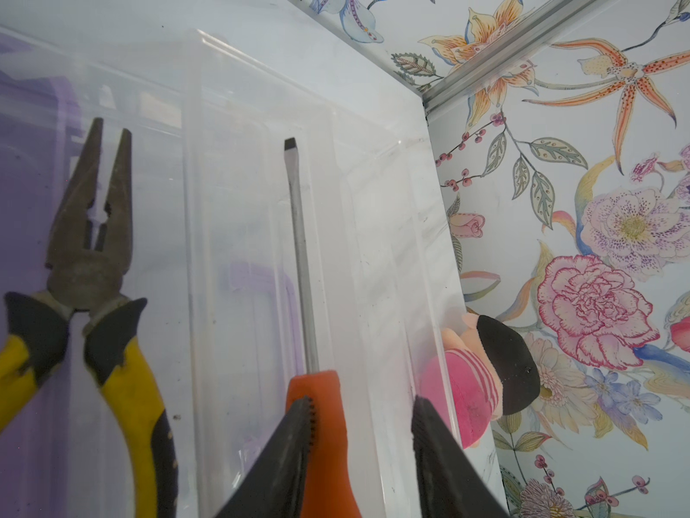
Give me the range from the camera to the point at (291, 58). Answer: 12.5 in.
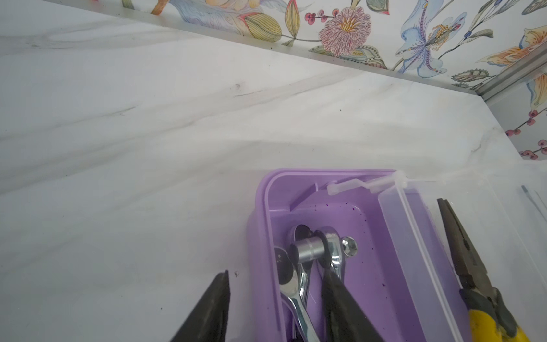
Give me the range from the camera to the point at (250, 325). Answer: 7.1 in.
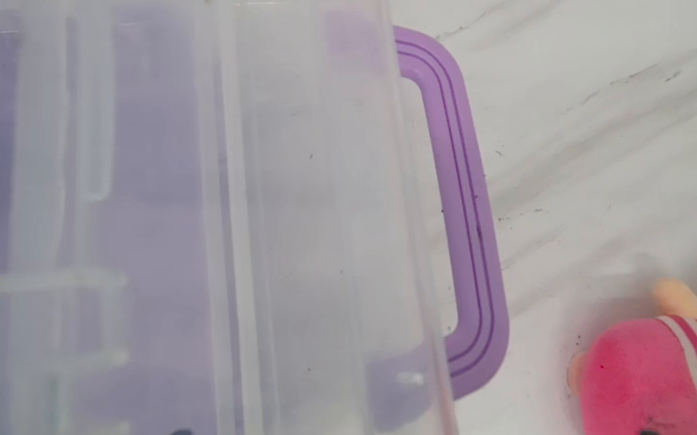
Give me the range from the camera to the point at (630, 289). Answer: 10.9 in.
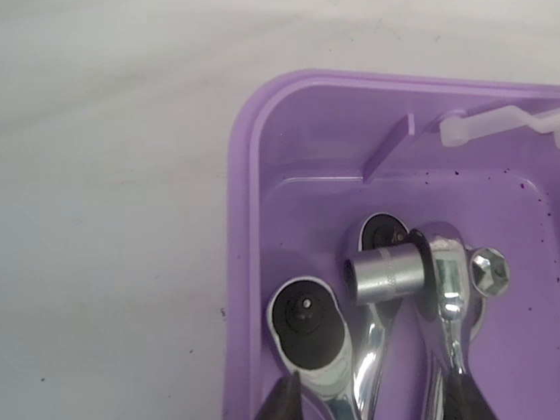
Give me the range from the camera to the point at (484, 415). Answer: 3.1 in.
